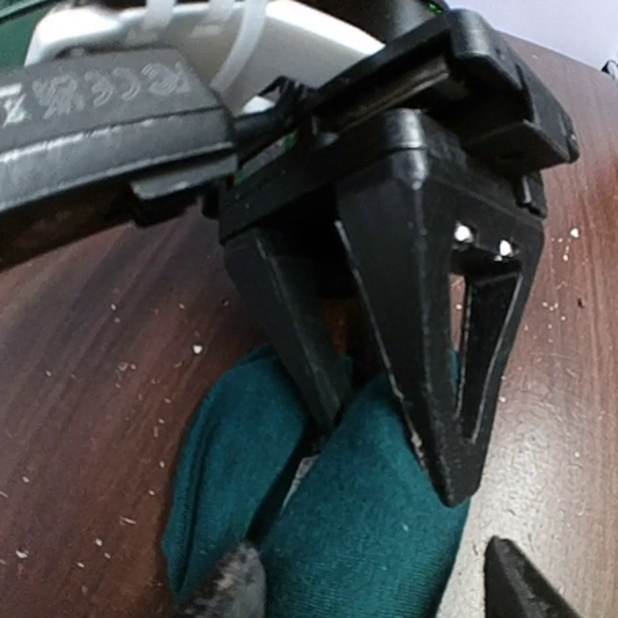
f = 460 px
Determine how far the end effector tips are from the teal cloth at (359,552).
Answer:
0.5 inches
